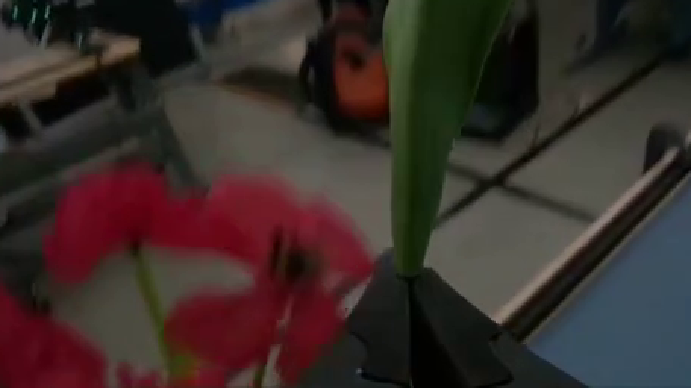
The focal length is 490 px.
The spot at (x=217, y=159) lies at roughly 308.4 centimeters from the camera.
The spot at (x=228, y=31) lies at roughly 445.9 centimeters from the camera.
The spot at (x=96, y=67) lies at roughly 231.3 centimeters from the camera.
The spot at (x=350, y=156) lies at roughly 272.2 centimeters from the camera.
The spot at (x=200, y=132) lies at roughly 353.2 centimeters from the camera.
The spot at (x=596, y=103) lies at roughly 261.3 centimeters from the camera.
